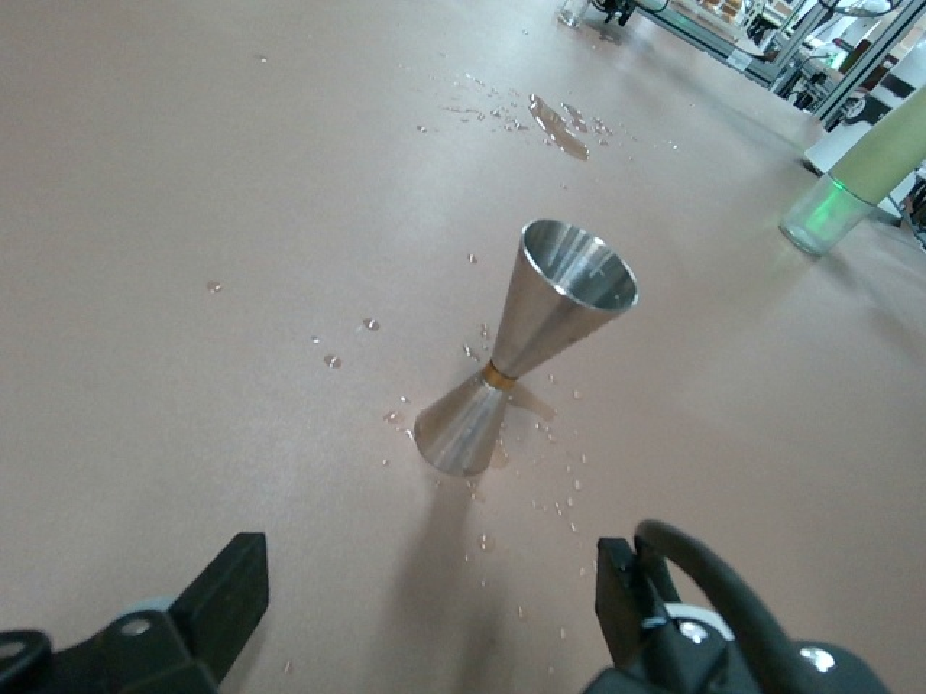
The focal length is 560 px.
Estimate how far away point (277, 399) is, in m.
0.25
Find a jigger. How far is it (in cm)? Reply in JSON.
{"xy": [565, 300], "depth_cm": 18.6}
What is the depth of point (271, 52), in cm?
47.7
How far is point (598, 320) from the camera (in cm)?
19.5
